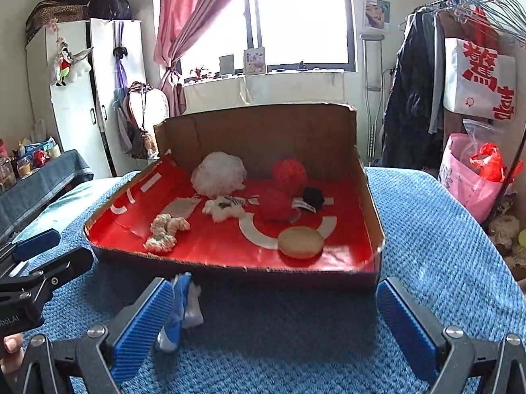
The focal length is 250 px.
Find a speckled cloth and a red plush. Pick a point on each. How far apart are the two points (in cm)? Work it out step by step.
Speckled cloth: at (279, 370), depth ≈ 16.8 cm
Red plush: at (290, 178), depth ≈ 37.4 cm
Gap across the image ≈ 17.8 cm
Depth gap = 37.4 - 16.8 = 20.6 cm
Total distance = sqrt(gap across the image^2 + depth gap^2) = sqrt(17.8^2 + 20.6^2) = 27.2 cm
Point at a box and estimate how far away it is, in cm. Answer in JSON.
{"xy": [317, 134], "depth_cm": 39.9}
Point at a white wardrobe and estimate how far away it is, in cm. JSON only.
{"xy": [78, 114], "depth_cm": 121.0}
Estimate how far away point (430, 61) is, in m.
0.794
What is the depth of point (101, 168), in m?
1.504
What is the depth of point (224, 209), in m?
0.351
